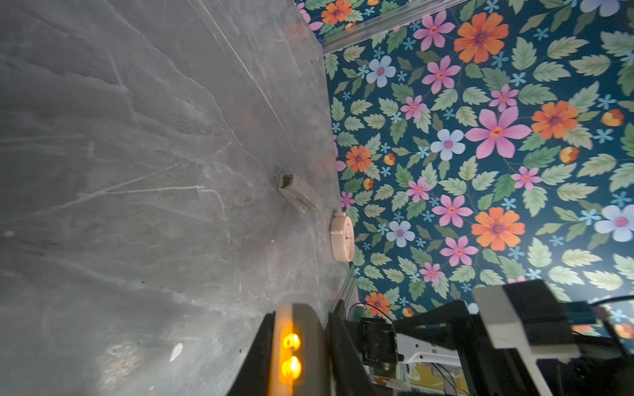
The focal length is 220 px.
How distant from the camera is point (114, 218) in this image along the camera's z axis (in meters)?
0.160

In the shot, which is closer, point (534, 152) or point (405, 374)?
point (405, 374)

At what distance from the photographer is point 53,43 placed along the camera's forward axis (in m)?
0.139

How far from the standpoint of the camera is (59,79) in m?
0.140

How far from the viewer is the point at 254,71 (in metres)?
0.344

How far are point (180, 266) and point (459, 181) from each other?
0.752m

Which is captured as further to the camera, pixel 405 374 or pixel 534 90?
pixel 534 90

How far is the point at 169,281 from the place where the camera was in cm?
19.2

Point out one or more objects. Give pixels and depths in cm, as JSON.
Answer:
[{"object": "cream stepped block", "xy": [298, 193], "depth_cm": 38.0}, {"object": "round cream disc", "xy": [341, 236], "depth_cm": 59.8}]

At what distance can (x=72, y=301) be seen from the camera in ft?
0.445

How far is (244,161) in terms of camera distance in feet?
0.990

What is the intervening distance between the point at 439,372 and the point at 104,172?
58.8 centimetres

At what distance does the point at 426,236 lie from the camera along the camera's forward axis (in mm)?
721

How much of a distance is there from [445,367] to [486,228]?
418 mm

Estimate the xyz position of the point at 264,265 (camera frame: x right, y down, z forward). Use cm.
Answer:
(-5.9, 8.8, 32.1)

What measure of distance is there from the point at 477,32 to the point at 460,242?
55.7 centimetres

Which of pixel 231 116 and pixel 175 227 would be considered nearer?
pixel 175 227

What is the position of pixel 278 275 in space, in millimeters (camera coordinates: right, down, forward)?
(-42, 112, 353)
